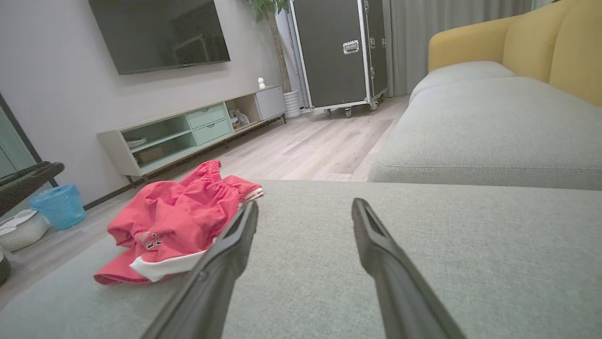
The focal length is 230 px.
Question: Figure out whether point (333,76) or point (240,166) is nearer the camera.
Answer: Point (240,166)

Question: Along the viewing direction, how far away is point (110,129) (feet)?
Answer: 5.9 ft

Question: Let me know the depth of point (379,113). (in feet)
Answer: 8.1 ft

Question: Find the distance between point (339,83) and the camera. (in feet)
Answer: 8.1 ft

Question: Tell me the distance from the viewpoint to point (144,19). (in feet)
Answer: 6.0 ft

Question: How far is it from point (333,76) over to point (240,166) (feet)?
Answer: 4.7 ft

